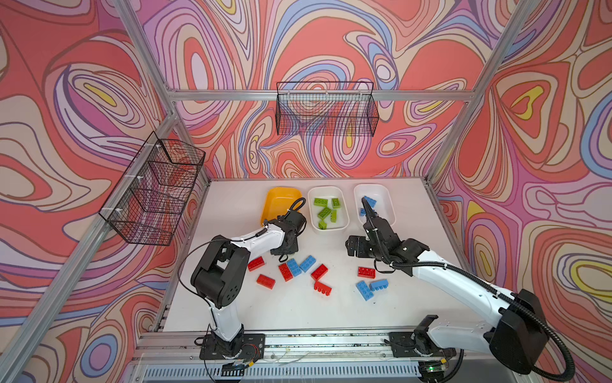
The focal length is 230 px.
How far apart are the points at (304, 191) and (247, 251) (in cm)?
63.6
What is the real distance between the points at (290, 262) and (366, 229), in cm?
39.6
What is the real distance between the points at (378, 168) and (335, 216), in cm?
38.9
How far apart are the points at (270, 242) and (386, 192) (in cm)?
69.1
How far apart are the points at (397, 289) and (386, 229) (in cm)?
37.4
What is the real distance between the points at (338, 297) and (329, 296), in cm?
3.2
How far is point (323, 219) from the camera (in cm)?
106.8
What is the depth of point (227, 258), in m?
0.54
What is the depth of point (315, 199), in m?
1.12
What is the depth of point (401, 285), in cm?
87.7
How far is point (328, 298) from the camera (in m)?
0.85
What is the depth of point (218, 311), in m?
0.53
